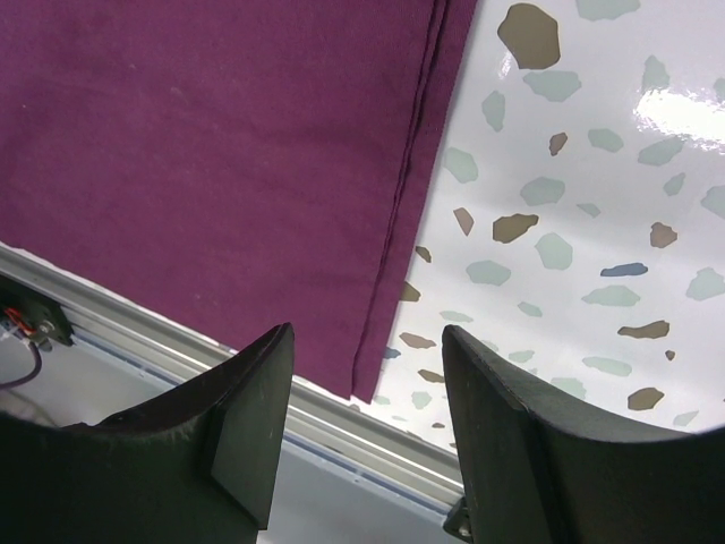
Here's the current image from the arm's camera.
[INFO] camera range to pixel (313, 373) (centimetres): 31.6
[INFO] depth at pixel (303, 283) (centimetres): 25.4
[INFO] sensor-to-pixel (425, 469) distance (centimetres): 35.2
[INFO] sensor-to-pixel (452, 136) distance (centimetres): 16.6
